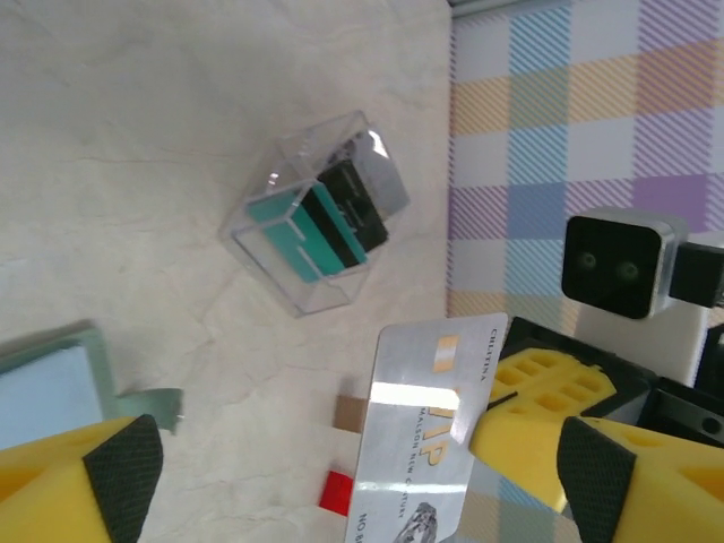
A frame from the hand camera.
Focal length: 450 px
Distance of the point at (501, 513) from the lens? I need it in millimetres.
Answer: 745 mm, roughly.
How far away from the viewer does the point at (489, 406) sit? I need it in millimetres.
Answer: The depth is 153 mm.
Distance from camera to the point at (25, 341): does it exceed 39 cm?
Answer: no
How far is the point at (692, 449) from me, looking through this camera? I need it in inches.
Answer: 2.9 in.
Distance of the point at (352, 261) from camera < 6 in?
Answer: no
